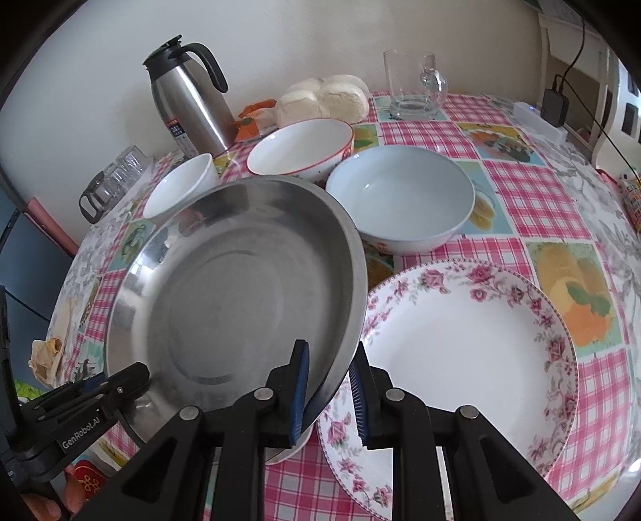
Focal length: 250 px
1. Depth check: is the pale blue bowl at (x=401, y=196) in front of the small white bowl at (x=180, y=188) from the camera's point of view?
Yes
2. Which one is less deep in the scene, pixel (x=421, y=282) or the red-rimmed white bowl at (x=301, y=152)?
pixel (x=421, y=282)
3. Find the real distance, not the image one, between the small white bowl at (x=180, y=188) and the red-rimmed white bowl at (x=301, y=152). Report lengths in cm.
19.0
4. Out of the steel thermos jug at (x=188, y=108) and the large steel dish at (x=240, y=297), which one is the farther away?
steel thermos jug
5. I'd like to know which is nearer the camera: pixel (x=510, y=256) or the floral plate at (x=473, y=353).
floral plate at (x=473, y=353)
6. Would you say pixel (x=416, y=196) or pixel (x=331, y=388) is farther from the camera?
pixel (x=416, y=196)
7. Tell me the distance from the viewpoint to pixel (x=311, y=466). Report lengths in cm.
13.5
